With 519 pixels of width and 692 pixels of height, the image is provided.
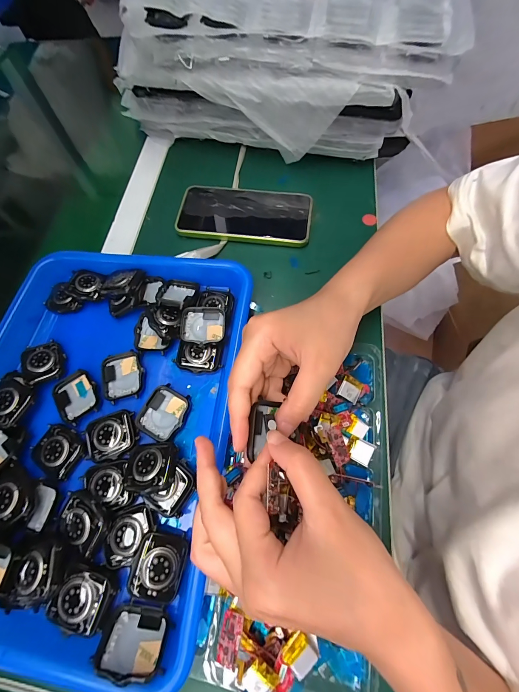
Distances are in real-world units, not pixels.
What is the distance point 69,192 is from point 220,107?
3.489 ft

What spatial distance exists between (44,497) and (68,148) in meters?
0.88

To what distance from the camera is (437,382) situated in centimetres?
43.6

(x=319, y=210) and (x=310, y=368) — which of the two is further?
(x=319, y=210)

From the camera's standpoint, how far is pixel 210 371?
27.7cm

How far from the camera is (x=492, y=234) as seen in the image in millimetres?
261

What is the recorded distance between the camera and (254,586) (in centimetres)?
14.6

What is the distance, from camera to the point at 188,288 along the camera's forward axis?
0.31 metres

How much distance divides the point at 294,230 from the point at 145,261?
11.52 inches

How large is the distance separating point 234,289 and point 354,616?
248mm

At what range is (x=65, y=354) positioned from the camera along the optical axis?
28.8 centimetres

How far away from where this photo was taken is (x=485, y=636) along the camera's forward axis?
22.3 centimetres

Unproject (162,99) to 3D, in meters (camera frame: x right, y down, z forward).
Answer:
(-0.124, -0.311, 0.358)

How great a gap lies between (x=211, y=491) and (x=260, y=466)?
0.04 m

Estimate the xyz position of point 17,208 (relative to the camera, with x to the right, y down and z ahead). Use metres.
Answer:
(-1.203, -0.687, 1.385)

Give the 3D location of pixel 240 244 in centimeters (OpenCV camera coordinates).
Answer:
(-2.5, -12.2, 35.3)

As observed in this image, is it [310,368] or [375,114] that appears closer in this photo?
[310,368]

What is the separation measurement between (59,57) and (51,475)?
105.0 centimetres

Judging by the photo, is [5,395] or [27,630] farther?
[5,395]

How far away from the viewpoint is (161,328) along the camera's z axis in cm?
27.7

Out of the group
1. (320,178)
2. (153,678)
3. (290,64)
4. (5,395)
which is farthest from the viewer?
(320,178)

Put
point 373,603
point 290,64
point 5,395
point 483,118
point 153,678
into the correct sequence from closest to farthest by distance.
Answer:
1. point 373,603
2. point 153,678
3. point 5,395
4. point 290,64
5. point 483,118

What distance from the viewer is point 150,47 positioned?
1.030ft
